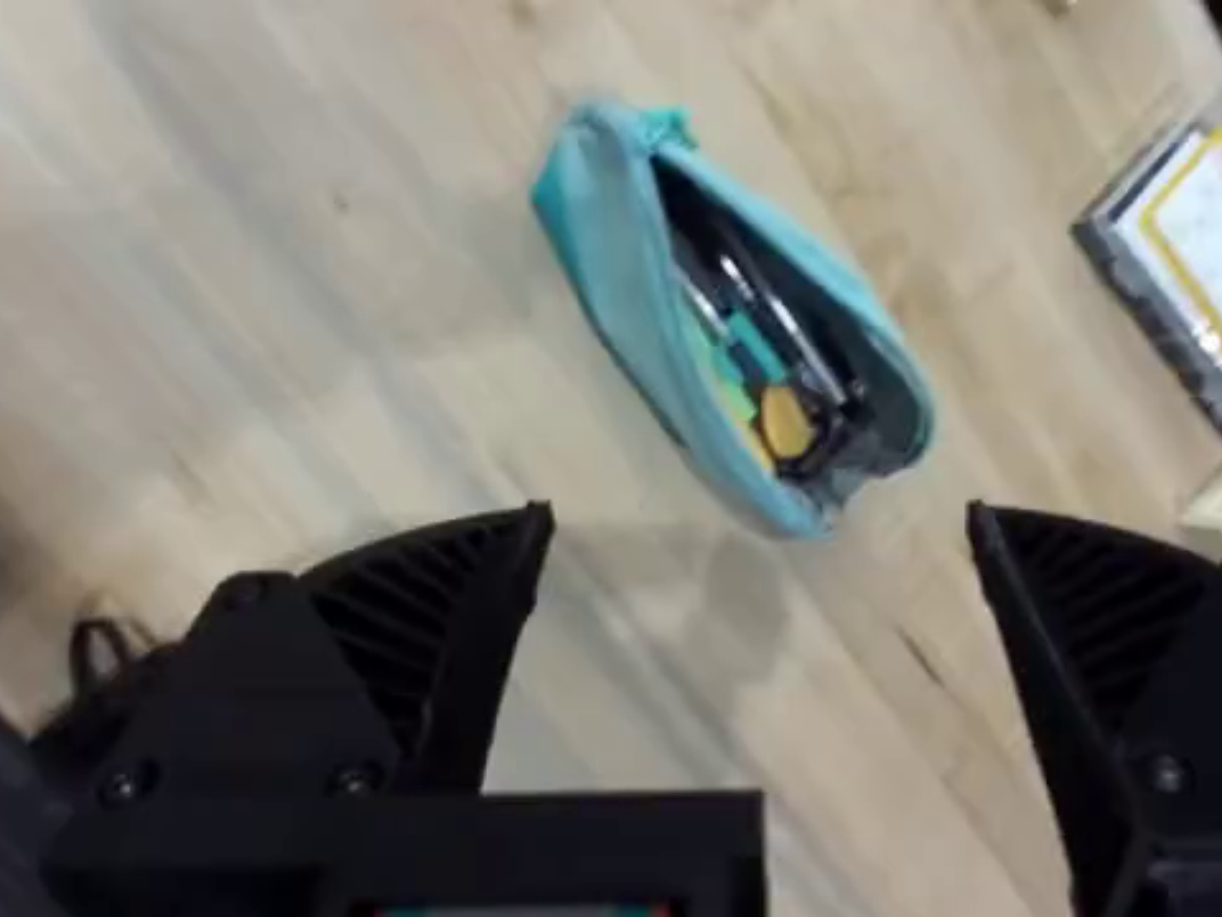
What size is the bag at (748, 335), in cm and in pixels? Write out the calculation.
True span: about 22.8 cm
Edge pixels: (575, 109), (862, 483)
Span in the image = sqrt((862 - 575)^2 + (483 - 109)^2) = 471 px
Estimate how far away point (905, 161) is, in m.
0.537
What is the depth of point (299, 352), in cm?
42.8
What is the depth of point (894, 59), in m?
0.534
